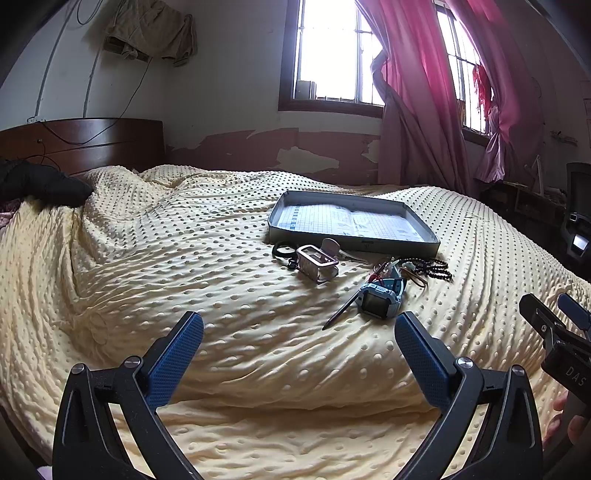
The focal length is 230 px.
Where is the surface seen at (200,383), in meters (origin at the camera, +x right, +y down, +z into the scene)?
(-0.097, 0.136, 0.185)

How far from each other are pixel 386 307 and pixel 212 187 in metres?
0.626

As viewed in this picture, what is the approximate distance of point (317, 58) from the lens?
112.4 centimetres

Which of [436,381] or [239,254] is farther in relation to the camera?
[239,254]

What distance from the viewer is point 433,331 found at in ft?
0.731

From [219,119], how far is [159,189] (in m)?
0.858

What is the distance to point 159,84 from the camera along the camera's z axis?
1072mm

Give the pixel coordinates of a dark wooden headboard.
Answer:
(92, 144)

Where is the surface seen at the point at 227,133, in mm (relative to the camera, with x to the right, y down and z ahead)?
(-450, -748, 1294)

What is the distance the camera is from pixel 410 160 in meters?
1.165

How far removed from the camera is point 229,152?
52.87 inches

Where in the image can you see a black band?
(280, 251)

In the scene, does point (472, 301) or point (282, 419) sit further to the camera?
point (472, 301)

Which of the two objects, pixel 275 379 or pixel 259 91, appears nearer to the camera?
pixel 275 379

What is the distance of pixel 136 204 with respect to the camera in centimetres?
54.3

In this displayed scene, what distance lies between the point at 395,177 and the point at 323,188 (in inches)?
22.41

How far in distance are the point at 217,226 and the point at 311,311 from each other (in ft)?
0.878

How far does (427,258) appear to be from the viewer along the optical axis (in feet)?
1.287

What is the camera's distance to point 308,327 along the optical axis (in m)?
0.243
